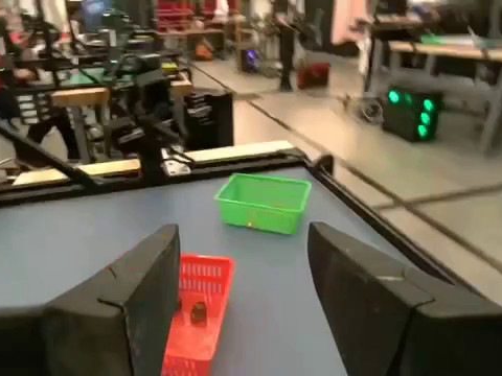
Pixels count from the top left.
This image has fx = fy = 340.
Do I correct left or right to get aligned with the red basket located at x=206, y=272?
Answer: left
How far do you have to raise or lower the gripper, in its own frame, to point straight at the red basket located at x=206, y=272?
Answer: down 21.2 cm
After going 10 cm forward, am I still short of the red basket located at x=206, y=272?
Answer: yes
